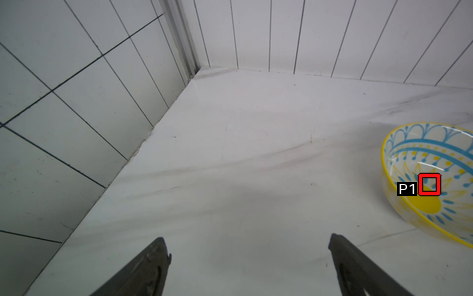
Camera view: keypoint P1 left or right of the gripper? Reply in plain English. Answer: Right.
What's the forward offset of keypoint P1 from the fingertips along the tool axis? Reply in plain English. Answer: About 8.2 cm along the axis.
